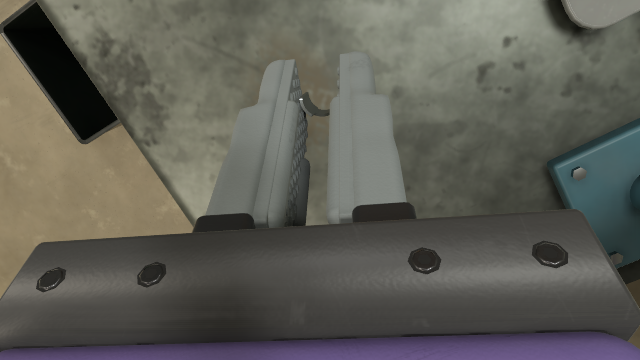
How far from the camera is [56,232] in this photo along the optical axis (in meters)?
1.266

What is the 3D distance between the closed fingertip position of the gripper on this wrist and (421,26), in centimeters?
14.5

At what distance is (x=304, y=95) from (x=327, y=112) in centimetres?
1.0

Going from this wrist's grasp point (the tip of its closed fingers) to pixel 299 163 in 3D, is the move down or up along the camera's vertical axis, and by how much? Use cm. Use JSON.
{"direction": "down", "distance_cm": 2.7}

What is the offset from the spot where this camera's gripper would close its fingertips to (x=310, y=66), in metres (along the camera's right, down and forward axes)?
(-0.007, -0.044, 0.126)

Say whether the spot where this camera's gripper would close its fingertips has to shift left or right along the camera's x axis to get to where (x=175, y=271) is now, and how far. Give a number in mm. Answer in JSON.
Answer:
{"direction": "left", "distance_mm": 24}

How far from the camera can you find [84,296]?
0.214ft

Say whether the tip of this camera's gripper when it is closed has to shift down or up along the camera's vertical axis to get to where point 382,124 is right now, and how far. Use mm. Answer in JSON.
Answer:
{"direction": "down", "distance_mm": 18}

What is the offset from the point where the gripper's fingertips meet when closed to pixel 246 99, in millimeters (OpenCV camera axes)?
(-52, -24, 136)

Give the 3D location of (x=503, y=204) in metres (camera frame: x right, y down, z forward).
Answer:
(0.130, 0.017, 0.292)

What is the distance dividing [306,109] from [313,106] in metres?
0.015

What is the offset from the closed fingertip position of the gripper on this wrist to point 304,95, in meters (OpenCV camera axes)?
(-0.006, 0.002, -0.003)

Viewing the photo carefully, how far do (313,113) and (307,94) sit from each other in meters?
0.015

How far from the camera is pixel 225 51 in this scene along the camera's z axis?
0.911ft

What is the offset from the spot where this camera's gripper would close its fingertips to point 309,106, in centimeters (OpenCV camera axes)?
(-0.5, 0.5, 0.0)

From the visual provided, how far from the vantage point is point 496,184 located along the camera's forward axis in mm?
288

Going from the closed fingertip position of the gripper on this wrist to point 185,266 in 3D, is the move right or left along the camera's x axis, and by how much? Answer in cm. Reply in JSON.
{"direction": "left", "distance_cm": 2.3}

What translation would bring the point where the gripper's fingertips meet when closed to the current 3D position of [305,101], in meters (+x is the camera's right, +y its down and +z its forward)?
(-0.006, 0.004, -0.002)

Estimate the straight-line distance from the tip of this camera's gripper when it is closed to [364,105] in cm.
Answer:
4.1

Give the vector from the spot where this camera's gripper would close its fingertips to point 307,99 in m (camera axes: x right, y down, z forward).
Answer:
(-0.006, 0.002, 0.004)
